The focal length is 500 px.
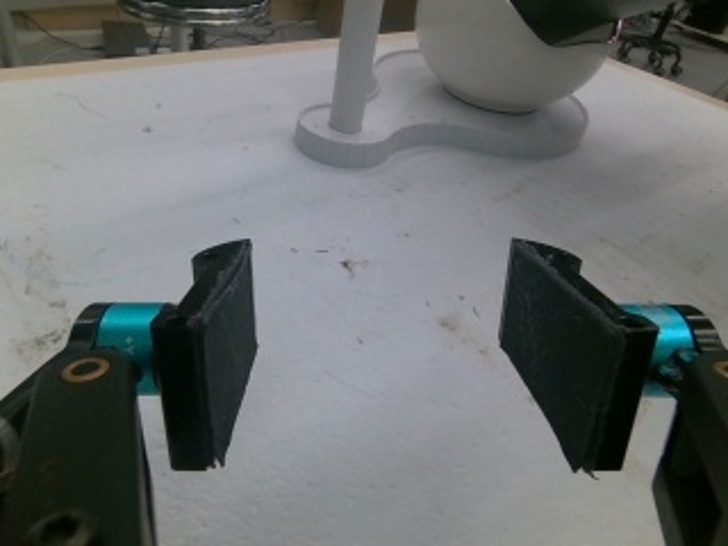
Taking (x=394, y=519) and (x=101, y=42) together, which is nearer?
(x=394, y=519)

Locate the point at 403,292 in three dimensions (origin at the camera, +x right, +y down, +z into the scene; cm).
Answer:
(1.7, 0.8, 21.5)

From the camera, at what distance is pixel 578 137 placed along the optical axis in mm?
368

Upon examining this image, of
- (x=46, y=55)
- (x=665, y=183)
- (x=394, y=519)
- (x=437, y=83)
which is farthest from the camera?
(x=46, y=55)

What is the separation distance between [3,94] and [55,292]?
18.9 cm

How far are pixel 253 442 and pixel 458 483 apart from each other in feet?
0.211

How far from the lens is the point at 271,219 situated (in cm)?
23.8

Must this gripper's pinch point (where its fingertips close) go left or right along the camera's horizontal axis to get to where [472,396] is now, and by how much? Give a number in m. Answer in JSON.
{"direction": "right", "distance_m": 0.035}

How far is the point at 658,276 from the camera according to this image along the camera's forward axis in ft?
0.854

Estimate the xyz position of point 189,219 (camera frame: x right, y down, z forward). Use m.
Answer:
(-0.082, -0.025, 0.227)

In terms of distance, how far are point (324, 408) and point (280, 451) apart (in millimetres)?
21

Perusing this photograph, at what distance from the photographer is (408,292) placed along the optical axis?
0.216m

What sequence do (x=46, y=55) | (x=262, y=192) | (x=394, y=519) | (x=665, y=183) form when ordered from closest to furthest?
1. (x=394, y=519)
2. (x=262, y=192)
3. (x=665, y=183)
4. (x=46, y=55)

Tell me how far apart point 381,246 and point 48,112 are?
0.215 meters

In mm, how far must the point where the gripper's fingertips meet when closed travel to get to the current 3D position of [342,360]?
73

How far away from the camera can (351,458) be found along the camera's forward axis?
0.153 m

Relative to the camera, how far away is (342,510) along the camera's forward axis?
14.1cm

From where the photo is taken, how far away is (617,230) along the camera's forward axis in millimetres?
288

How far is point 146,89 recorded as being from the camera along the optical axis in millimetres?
324

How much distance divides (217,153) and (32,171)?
9.3 centimetres

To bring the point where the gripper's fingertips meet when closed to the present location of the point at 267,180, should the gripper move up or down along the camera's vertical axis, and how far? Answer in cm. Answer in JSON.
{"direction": "up", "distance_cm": 5.7}

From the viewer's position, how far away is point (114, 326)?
0.077 meters

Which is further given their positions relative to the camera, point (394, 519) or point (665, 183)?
point (665, 183)

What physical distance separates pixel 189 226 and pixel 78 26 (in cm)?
239.2

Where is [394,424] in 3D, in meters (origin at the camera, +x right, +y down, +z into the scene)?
(0.010, 0.050, 0.165)

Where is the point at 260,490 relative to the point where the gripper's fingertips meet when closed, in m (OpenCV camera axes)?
(-0.033, 0.055, 0.027)

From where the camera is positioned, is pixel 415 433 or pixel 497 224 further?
pixel 497 224
